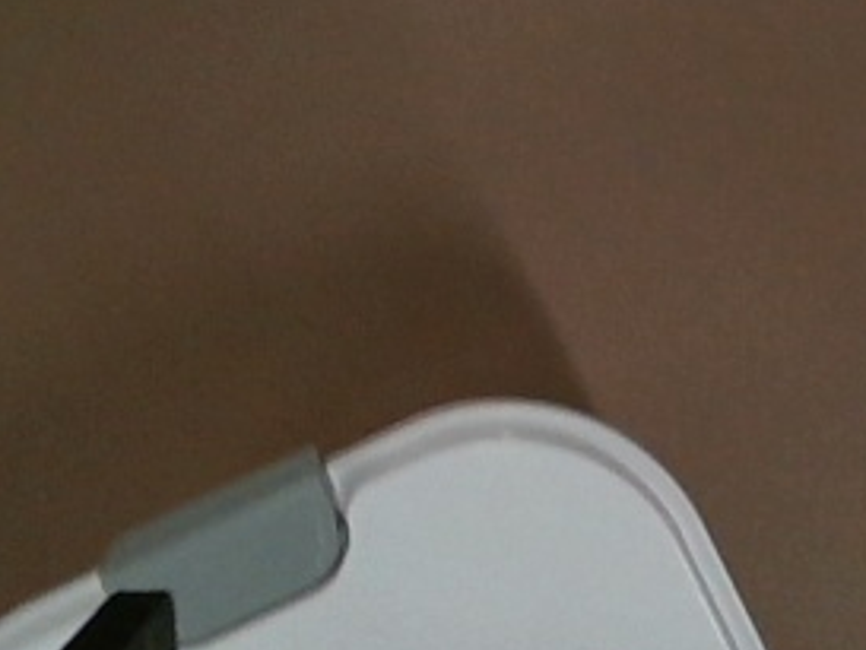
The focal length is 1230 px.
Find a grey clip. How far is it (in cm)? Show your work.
Pixel: (258, 546)
Edges: (201, 498), (255, 616)
Size in the image = √((255 − 201)² + (616 − 498)²) = 130 px
Physical size ≈ 3.5 cm
Depth = focal length × physical size ÷ size in the image = 1230 × 3.5 ÷ 130 = 33.1 cm
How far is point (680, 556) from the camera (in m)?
0.34
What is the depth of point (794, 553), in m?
0.49
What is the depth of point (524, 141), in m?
0.48
